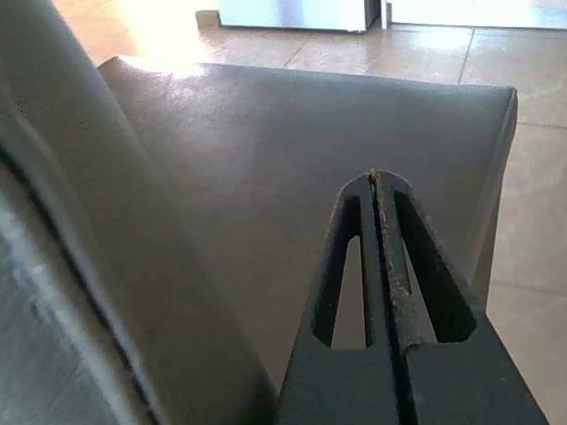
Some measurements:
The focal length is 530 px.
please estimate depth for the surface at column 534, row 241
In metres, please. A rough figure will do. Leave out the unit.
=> 1.0
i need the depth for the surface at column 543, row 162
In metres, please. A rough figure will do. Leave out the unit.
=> 1.2
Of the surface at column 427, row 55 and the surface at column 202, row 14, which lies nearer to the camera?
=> surface at column 427, row 55
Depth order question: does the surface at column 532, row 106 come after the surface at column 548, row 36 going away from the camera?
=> No.
